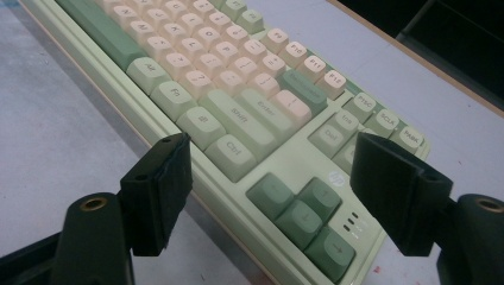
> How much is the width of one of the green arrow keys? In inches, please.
Looks like 0.7 in.
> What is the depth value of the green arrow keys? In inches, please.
I'd say 4.8 in.
